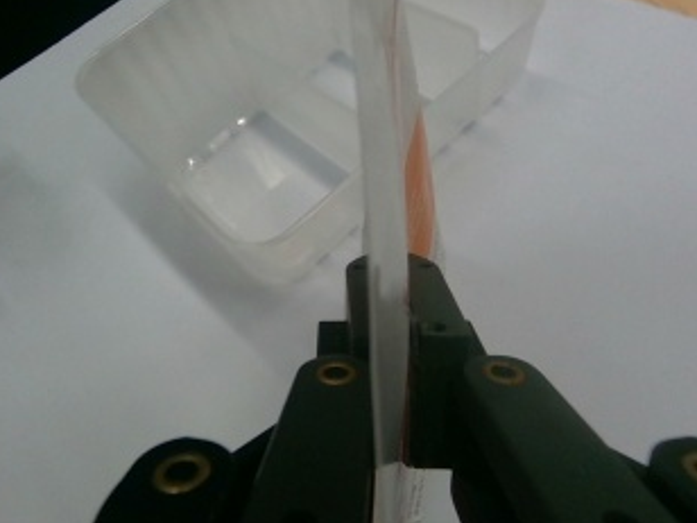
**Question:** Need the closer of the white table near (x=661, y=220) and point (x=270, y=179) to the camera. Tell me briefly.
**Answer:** The white table near (x=661, y=220), I think.

